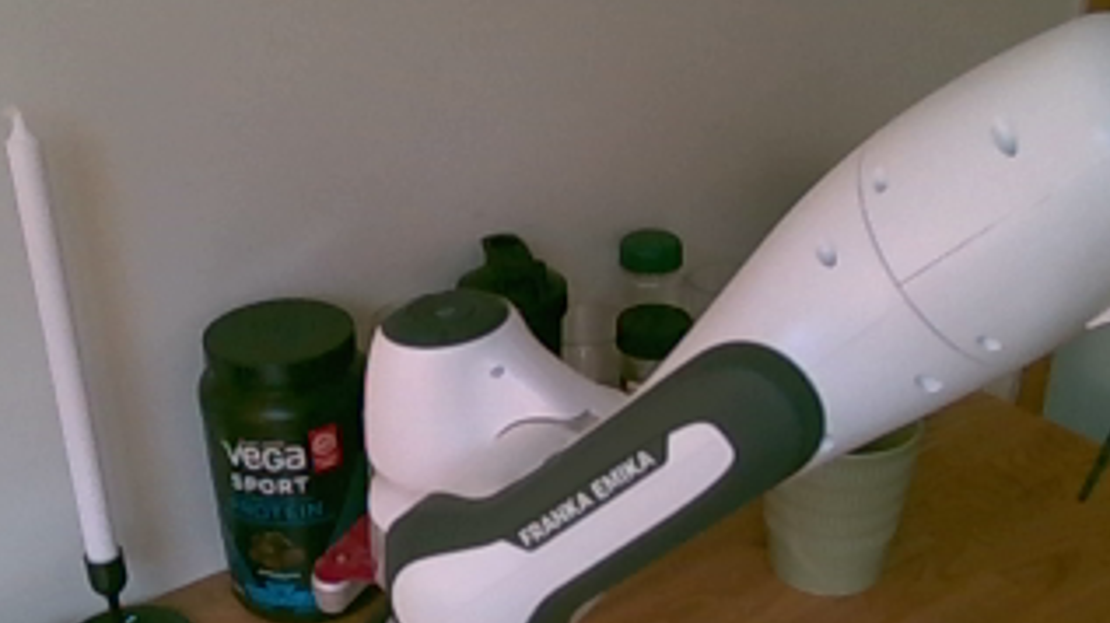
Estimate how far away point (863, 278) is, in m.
0.529
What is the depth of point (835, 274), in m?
0.536
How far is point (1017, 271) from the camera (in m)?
0.492
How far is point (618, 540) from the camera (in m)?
0.599
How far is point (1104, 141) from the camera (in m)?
0.462
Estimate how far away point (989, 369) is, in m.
0.540
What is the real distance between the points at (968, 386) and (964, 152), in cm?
10.2
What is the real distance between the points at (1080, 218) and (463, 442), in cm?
35.1
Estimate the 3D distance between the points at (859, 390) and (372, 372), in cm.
28.8
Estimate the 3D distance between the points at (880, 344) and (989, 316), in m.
0.043
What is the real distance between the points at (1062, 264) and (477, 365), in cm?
31.2
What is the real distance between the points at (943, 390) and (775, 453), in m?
0.071
